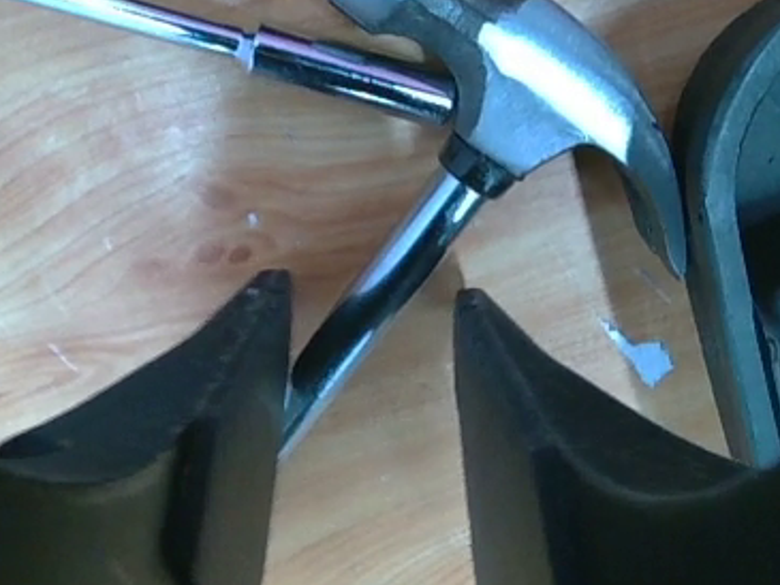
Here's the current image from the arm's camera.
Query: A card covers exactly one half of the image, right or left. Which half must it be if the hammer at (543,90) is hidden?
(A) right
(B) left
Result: (A)
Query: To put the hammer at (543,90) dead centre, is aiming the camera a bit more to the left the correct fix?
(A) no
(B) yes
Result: (A)
